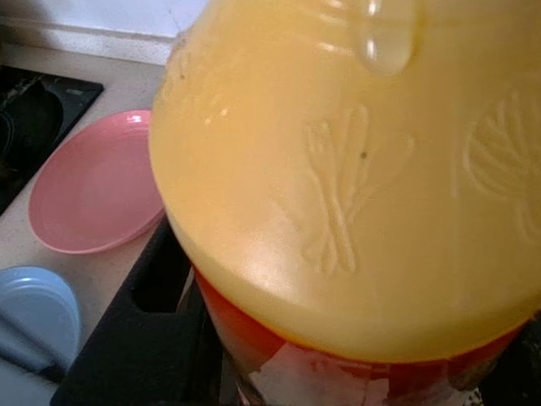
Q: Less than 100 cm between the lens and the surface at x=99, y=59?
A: Yes
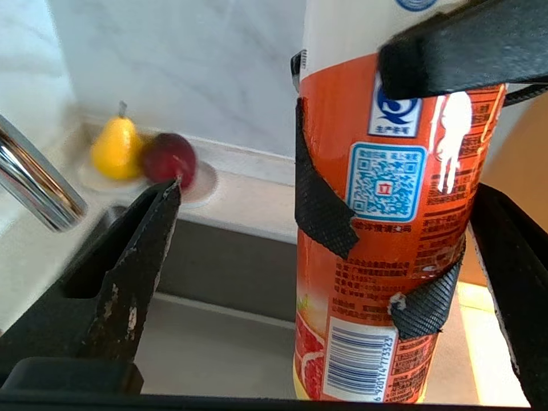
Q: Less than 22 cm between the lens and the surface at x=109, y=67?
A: No
